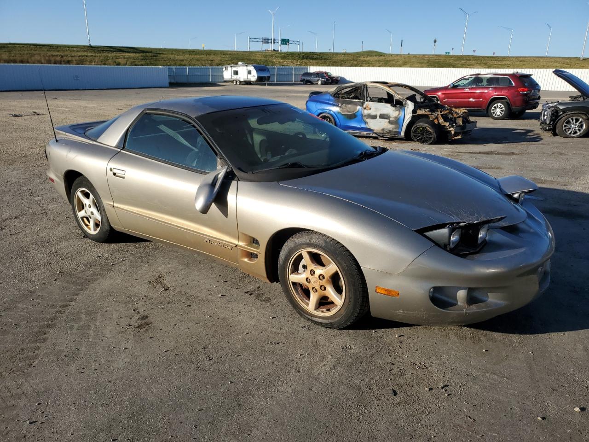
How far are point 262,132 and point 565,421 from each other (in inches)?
112

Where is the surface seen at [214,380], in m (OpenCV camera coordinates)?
(-0.47, 0.92, 2.61)

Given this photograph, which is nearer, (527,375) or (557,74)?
(527,375)

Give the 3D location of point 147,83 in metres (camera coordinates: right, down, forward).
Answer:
(-11.60, -10.81, 35.44)

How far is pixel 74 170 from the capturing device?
4.43m

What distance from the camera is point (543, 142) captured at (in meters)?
11.1

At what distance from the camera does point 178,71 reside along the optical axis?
4059cm

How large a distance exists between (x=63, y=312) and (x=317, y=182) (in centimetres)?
212

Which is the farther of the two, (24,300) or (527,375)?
(24,300)

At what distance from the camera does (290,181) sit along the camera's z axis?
3.24m

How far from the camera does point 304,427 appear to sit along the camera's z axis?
2.25 m

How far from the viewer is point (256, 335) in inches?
120

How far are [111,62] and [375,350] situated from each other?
5601 centimetres

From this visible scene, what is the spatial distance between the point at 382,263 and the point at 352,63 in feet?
228

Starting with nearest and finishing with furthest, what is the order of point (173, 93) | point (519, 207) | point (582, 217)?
point (519, 207), point (582, 217), point (173, 93)

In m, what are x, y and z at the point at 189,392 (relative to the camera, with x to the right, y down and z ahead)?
(-0.59, 0.96, 2.52)

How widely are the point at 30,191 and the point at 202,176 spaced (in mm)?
4240

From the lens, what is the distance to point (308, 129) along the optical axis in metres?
4.10

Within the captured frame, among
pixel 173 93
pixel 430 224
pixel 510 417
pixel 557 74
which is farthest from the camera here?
pixel 173 93

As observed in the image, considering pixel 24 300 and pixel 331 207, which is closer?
pixel 331 207

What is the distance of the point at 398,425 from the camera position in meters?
2.26

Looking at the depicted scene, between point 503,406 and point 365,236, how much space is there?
3.82 feet

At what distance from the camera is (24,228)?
5020 mm
